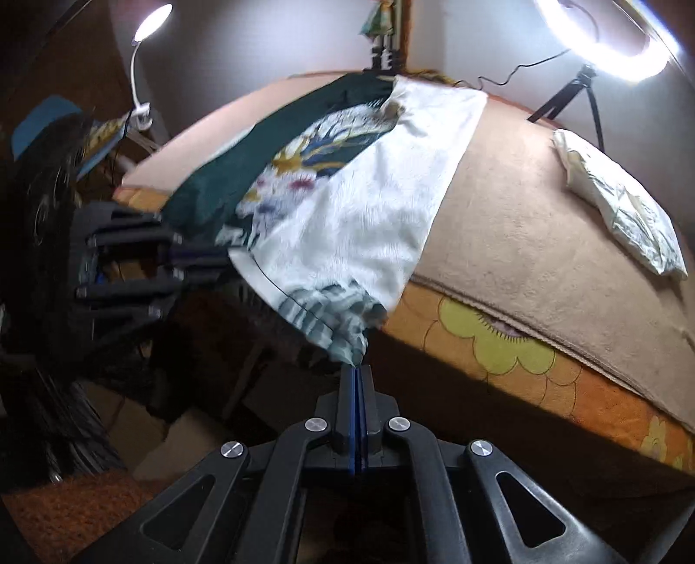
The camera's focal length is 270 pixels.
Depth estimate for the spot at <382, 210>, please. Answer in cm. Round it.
About 18cm.
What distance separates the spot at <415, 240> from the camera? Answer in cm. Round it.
About 17cm.
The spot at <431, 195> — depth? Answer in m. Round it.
About 0.19m.
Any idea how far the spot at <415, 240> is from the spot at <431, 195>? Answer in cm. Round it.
About 5cm.
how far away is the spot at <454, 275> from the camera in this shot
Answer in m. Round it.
About 0.16m.
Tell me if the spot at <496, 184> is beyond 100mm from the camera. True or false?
True.
